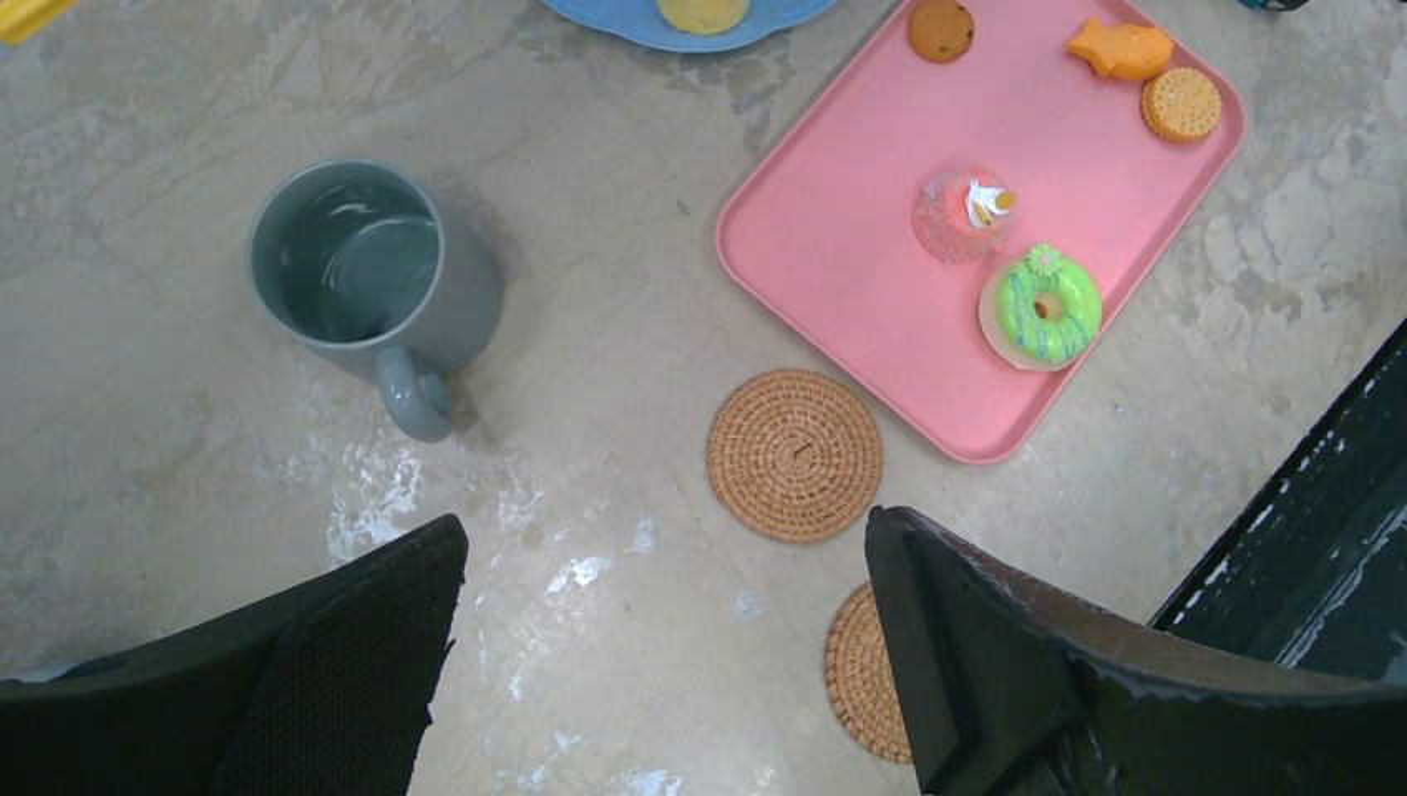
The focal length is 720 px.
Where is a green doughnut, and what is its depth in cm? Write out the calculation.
Position in the image: (1047, 297)
Edges: (1005, 276), (1092, 340)
Size in the image = √((1092 - 1005)² + (340 - 276)²) = 108 px
Physical size ≈ 6.1 cm
Distance = focal length · physical size / size in the image = 720 · 6.1 / 108 = 40.7 cm
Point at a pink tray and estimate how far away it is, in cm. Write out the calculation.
Position in the image: (906, 120)
Edges: (845, 68), (1125, 299)
Size in the image = √((1125 - 845)² + (299 - 68)²) = 363 px
Physical size ≈ 22.2 cm
Distance = focal length · physical size / size in the image = 720 · 22.2 / 363 = 44.0 cm
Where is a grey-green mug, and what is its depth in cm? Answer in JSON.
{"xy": [379, 282], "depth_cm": 39.4}
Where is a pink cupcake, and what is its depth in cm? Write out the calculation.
Position in the image: (964, 203)
Edges: (931, 182), (996, 248)
Size in the image = √((996 - 931)² + (248 - 182)²) = 93 px
Physical size ≈ 5.4 cm
Distance = focal length · physical size / size in the image = 720 · 5.4 / 93 = 41.8 cm
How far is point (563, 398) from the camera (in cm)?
40.6
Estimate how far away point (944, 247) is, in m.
0.421
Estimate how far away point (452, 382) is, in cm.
40.2
